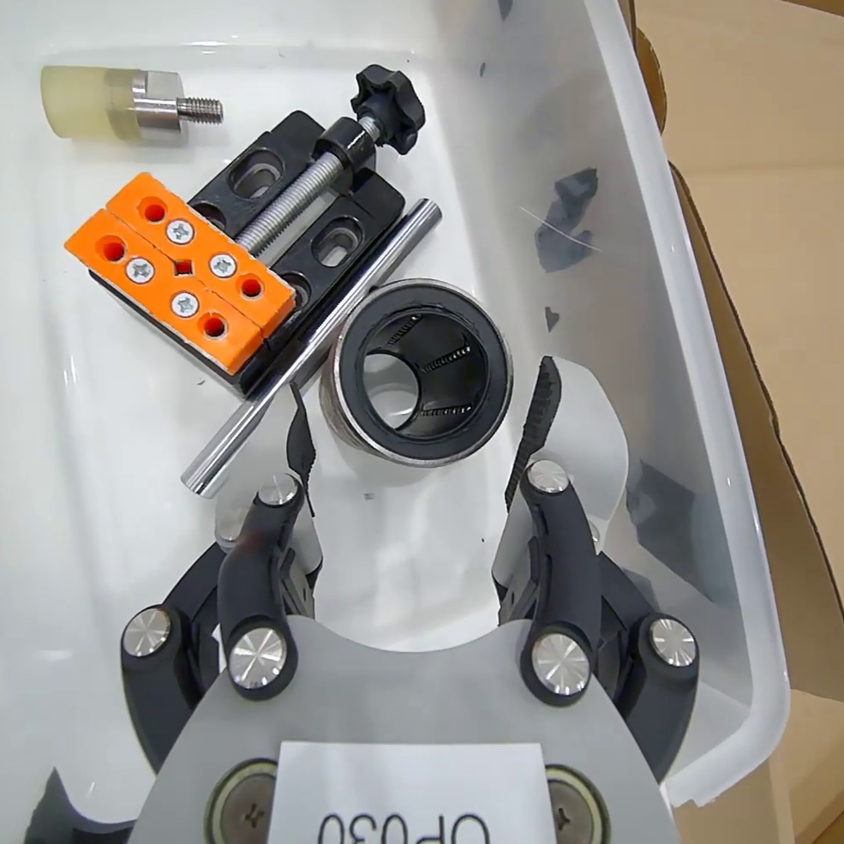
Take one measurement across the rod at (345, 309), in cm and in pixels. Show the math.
Physical span ≈ 14.7 cm
Edges: (191, 490), (435, 204)
Apparent span = √((435 - 191)² + (490 - 204)²) = 376 px
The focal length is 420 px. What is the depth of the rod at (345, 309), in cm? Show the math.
Distance = focal length × physical span / apparent span = 420 × 14.7 / 376 = 16.4 cm
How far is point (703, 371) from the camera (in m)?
0.104
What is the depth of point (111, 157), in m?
0.160
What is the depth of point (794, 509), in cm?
10.4
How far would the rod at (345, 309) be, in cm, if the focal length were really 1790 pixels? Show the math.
Distance = focal length × physical span / apparent span = 1790 × 14.7 / 376 = 70.0 cm
